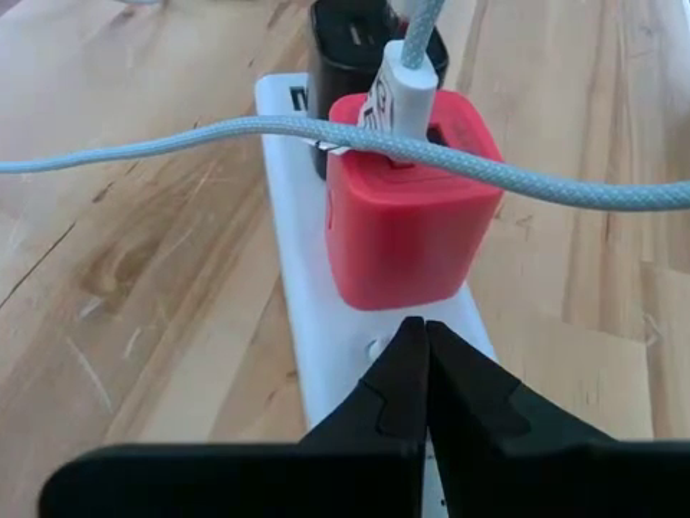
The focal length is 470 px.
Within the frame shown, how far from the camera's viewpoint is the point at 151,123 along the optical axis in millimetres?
190

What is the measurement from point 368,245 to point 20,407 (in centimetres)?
10.7

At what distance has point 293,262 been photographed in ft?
0.51

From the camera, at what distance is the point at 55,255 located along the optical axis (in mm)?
159

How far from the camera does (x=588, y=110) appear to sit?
0.22 metres

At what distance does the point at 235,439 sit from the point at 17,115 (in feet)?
0.50

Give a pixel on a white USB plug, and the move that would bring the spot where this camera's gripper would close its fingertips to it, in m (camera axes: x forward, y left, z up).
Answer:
(407,79), offset (-0.014, 0.006, 0.056)

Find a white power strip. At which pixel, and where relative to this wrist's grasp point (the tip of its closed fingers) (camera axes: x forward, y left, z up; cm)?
[335,338], offset (3.2, 2.1, -0.4)

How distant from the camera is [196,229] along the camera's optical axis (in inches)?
6.60

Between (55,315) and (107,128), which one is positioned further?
(107,128)

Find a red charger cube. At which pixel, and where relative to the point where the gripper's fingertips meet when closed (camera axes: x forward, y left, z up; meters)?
[400,216], offset (-0.001, 0.006, 0.030)

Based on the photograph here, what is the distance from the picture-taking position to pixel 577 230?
0.18m

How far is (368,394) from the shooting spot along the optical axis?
2.71 inches

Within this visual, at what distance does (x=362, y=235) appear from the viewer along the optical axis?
115 millimetres

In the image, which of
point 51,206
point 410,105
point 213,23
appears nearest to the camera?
point 410,105

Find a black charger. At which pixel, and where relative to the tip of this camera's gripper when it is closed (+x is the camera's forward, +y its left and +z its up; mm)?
[347,35], offset (32, 18, 87)

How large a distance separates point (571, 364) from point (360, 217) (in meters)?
0.09

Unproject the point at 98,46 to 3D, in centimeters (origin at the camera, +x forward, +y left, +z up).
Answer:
(21.1, 10.6, 9.2)

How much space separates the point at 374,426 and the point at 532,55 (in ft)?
0.78

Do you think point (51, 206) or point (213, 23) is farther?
point (213, 23)

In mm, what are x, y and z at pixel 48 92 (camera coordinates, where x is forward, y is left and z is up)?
(196, 118, 67)
